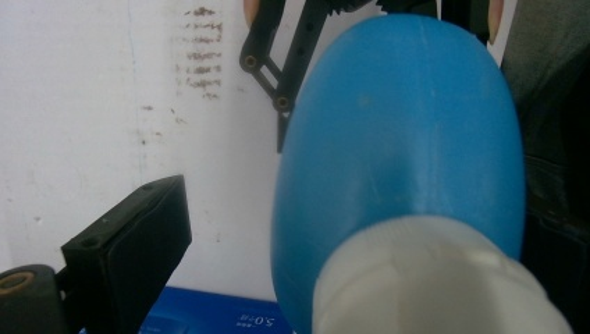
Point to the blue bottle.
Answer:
(404, 139)

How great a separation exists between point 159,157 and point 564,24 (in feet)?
1.40

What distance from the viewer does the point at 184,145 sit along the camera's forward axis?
0.27 metres

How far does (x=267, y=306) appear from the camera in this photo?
0.973ft

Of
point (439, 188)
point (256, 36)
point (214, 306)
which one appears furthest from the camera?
point (214, 306)

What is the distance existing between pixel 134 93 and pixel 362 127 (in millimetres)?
254

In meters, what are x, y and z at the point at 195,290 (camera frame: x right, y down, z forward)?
(-0.104, 0.127, 0.312)

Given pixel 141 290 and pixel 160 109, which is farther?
pixel 160 109

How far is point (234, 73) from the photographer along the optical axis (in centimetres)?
25.3

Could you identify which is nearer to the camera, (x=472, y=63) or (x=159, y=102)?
(x=472, y=63)

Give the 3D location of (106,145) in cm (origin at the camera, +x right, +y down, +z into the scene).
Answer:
(-17.5, -2.0, 27.8)

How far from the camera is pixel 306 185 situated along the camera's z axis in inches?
3.05

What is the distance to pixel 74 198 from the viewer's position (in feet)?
0.97

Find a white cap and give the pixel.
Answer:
(430, 277)

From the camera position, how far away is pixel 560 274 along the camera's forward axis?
6.4cm

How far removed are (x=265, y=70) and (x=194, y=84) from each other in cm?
13.7

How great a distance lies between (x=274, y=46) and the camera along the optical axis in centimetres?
24.5

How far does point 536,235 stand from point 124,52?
29.7cm

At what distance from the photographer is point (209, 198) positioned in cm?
28.4
